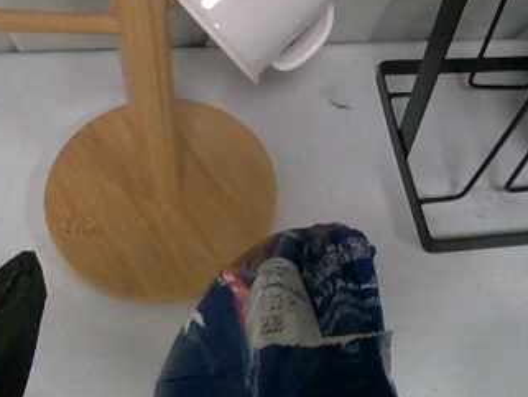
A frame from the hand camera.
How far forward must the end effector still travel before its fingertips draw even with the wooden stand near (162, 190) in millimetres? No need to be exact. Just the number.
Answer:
199
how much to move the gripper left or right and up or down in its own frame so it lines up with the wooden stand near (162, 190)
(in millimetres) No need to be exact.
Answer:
left by 49; down by 131
